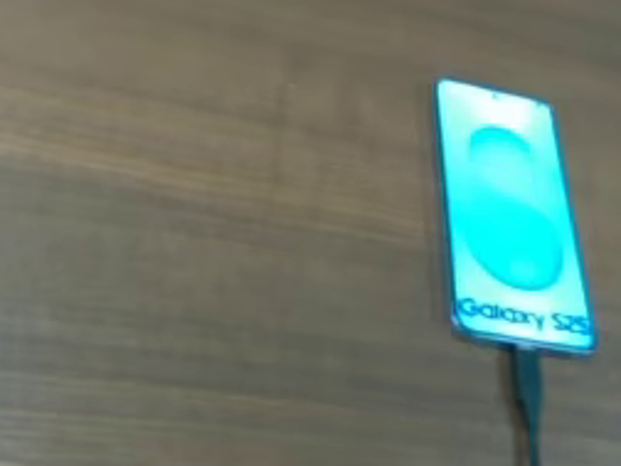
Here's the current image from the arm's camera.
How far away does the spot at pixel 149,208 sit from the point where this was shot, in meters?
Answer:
approx. 0.334 m
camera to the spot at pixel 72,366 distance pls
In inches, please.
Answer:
approx. 11.4 in
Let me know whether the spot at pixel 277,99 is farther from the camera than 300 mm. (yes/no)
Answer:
yes
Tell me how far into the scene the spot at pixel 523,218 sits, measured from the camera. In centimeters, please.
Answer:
approx. 38.7 cm
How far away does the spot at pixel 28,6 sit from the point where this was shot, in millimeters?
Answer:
approx. 370 mm
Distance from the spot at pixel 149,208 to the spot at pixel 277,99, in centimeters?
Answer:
approx. 9.2 cm
